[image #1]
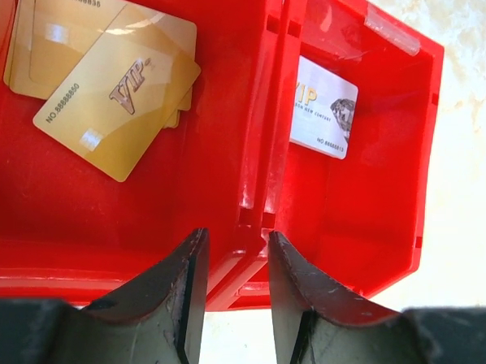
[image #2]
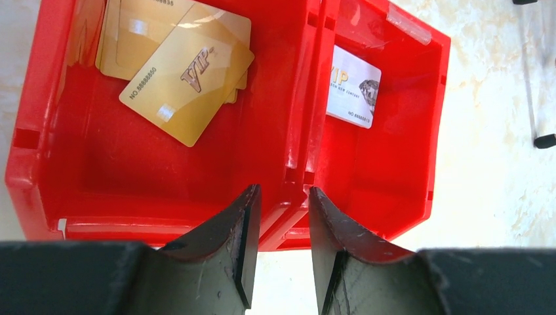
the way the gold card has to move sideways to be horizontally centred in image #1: right.
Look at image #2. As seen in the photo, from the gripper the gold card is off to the left.
